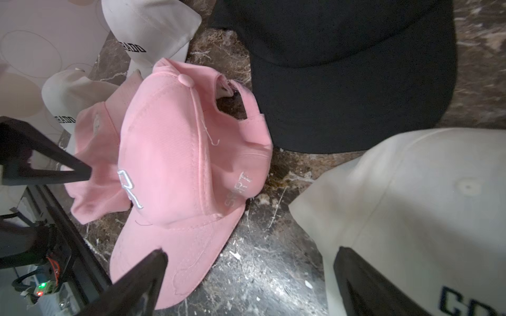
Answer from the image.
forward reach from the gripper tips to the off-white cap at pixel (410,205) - 3cm
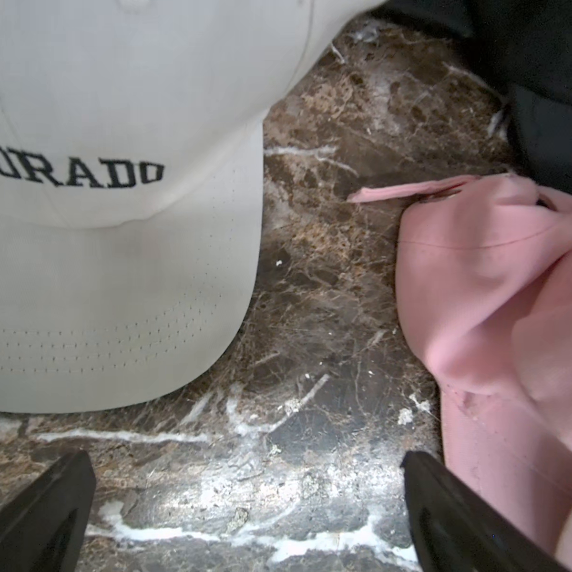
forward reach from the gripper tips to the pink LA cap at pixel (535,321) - 4cm
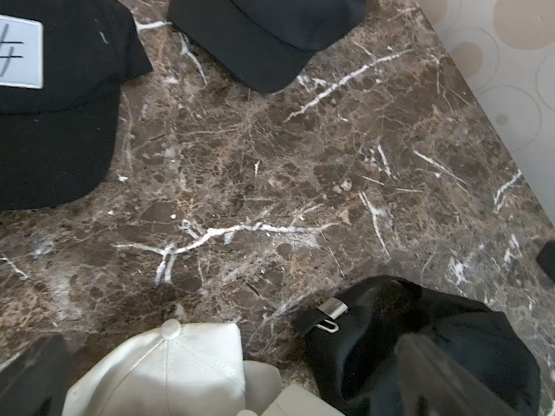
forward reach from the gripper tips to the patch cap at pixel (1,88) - 20cm
